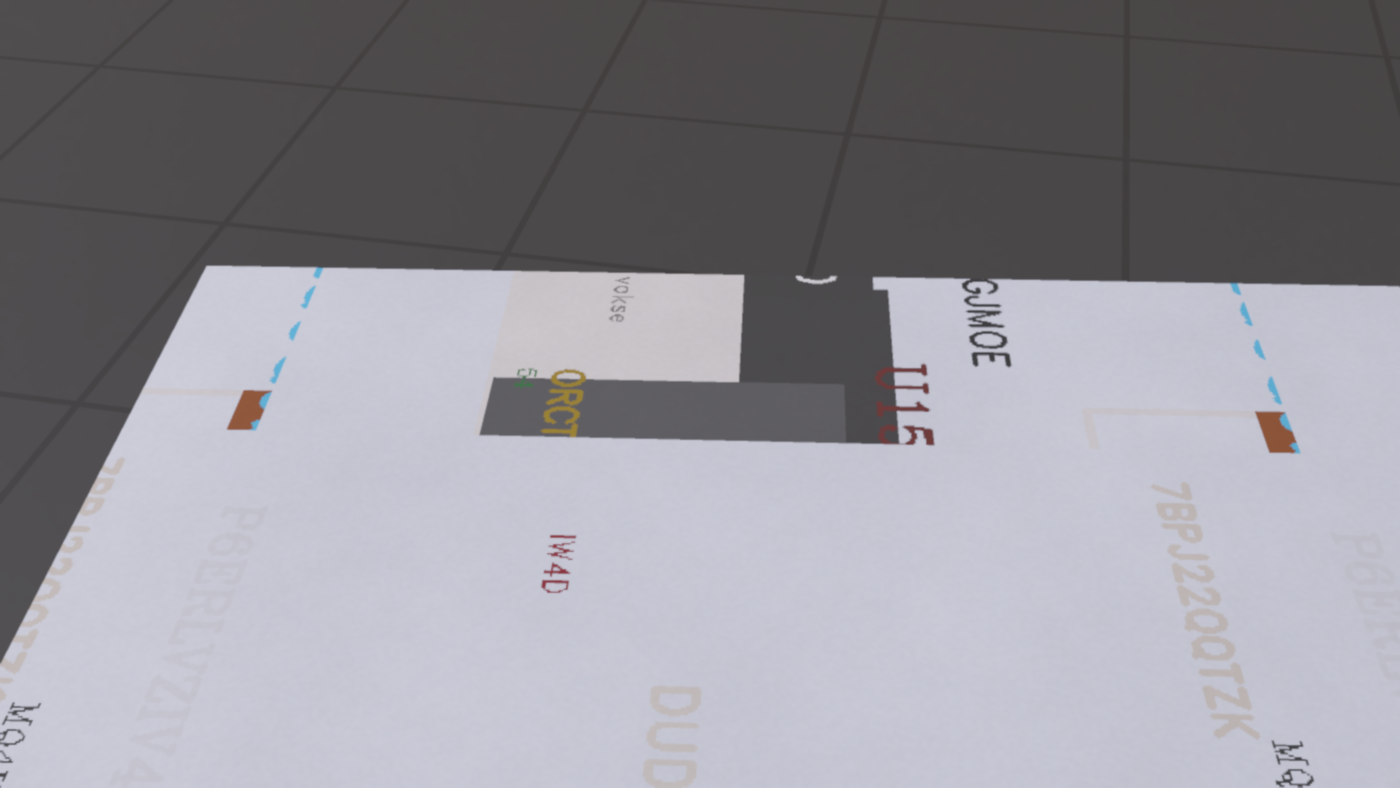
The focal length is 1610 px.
How far away from the viewer does the spot at pixel (x=741, y=637) sit? Give it in centimeters. Roughly is fine. Just the number.

19

Quick check: how far is the spot at pixel (x=420, y=522) from the spot at pixel (x=952, y=706)? Give it in centimeters. Roughly is fine. Just the number.

7

If I'm looking through this camera, how far away is the spot at pixel (x=395, y=344)? Give it in centimeters. Roughly is fine. Just the number.

24

What depth does the camera see the spot at pixel (x=63, y=501) at? Give it in centimeters. Roughly is fine. Just the number.

23

Please compare the spot at pixel (x=952, y=706) and the spot at pixel (x=169, y=309) and say which is nearer to the camera.

spot at pixel (x=952, y=706)

What is the distance between the camera and the spot at pixel (x=854, y=544)? Give it in centimeters. Roughly is fine. Just the number.

20

